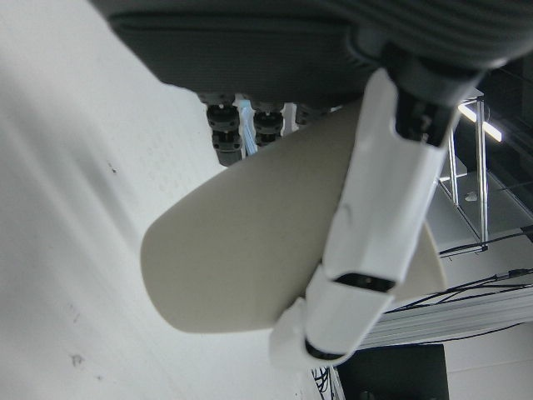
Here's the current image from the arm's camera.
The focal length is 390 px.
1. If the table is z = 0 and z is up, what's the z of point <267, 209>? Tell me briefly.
Its height is 14.5 cm.
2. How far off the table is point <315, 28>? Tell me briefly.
Its height is 16.9 cm.
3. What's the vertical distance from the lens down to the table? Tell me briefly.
It's 16.7 cm up.
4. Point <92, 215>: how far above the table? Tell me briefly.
Its height is 0.0 cm.
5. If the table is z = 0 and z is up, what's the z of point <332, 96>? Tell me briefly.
Its height is 17.0 cm.
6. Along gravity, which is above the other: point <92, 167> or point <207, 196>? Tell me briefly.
Point <207, 196> is higher.
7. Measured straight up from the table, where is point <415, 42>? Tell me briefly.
Its height is 18.4 cm.
